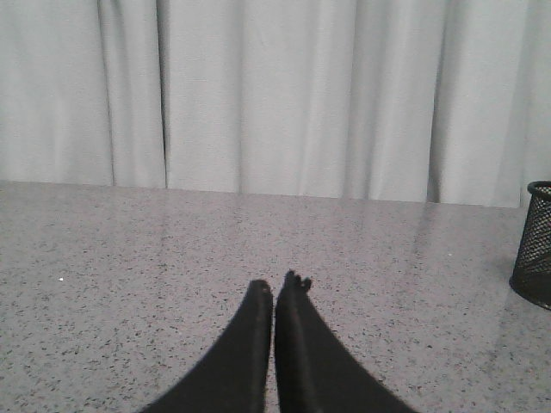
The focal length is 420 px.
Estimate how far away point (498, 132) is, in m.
0.636
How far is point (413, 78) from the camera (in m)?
0.605
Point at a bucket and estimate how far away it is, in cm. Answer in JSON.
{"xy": [538, 243], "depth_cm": 37.5}
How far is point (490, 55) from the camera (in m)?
0.610
